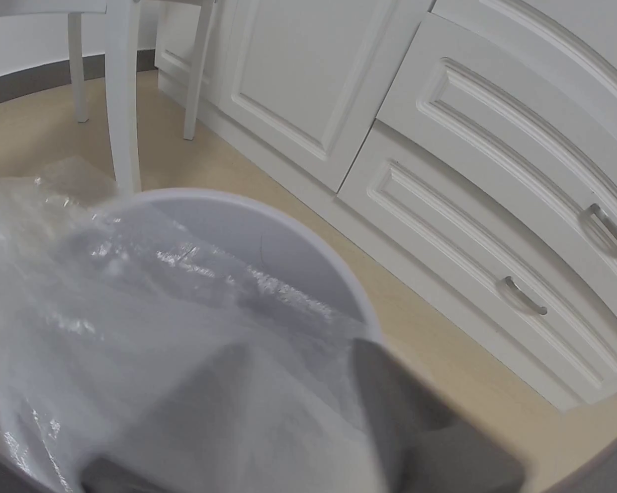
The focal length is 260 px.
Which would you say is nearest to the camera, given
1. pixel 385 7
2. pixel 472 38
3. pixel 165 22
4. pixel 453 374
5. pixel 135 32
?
pixel 135 32

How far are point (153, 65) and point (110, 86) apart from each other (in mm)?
975

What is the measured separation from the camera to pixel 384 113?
369mm

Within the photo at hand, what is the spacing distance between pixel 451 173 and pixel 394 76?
175 millimetres

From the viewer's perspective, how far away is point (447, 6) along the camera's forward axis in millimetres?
237

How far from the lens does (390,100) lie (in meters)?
0.351

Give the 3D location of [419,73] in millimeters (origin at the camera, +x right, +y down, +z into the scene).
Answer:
(165, -243, 306)

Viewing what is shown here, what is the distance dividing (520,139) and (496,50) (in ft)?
0.404

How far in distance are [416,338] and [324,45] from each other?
561 mm

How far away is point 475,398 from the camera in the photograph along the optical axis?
1.365 ft

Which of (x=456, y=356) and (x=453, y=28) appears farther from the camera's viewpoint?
(x=456, y=356)

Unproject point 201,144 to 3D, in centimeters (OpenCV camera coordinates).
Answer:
(-28.6, -26.6, 61.6)

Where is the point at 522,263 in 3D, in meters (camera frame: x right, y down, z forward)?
(0.357, 0.038, 0.362)

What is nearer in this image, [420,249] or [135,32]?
[135,32]

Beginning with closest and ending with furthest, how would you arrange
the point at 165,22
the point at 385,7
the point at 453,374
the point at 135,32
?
the point at 135,32
the point at 385,7
the point at 453,374
the point at 165,22

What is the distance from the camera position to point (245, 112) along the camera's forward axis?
54.8 cm

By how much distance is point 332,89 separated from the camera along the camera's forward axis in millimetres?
406

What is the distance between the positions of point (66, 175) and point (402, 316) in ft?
2.478

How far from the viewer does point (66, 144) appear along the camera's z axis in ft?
1.448

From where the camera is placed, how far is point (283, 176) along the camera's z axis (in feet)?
1.948

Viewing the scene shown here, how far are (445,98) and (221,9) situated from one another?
0.537 meters

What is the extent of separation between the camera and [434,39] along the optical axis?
0.876 ft
